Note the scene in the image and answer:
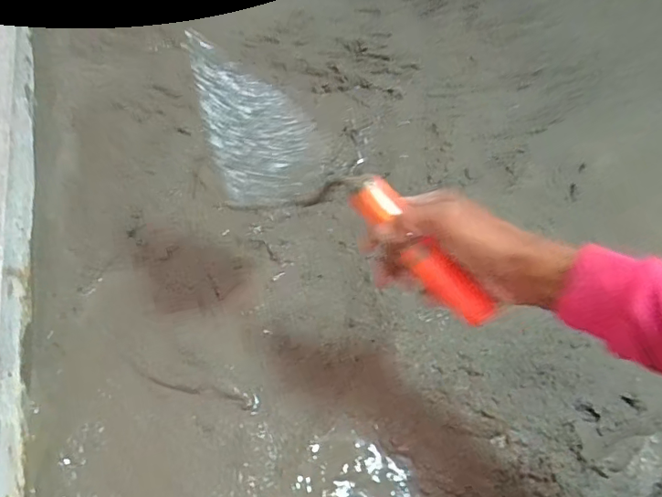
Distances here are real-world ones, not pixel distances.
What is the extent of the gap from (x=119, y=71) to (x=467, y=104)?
539 mm

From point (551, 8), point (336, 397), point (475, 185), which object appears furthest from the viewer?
point (551, 8)

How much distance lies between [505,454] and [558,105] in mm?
663

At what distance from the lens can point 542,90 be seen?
0.92m

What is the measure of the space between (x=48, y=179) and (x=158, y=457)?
0.39m

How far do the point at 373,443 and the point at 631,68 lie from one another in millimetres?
935

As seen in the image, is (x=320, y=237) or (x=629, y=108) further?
(x=629, y=108)

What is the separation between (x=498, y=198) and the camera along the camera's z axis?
69.8cm

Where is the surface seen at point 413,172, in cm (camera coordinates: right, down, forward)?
(11.3, -10.4, 70.1)

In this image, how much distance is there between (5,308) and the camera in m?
0.47

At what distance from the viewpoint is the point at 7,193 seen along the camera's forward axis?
1.800ft

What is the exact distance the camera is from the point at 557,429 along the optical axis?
0.50 m

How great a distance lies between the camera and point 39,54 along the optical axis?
0.80 meters

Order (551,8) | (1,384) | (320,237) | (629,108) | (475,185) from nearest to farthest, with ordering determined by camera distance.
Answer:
(1,384) → (320,237) → (475,185) → (629,108) → (551,8)

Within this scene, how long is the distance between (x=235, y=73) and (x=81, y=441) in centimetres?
35.2

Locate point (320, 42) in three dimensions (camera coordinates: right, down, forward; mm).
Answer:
(-18, -336, 835)

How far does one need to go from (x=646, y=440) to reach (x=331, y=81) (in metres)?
0.62

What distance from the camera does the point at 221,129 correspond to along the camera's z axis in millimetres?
410

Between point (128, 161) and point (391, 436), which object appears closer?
point (391, 436)

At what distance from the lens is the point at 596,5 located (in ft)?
3.90

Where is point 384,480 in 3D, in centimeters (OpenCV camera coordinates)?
(4.9, 21.1, 46.6)

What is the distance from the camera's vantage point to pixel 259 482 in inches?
17.82

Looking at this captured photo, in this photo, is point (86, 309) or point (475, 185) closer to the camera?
point (86, 309)
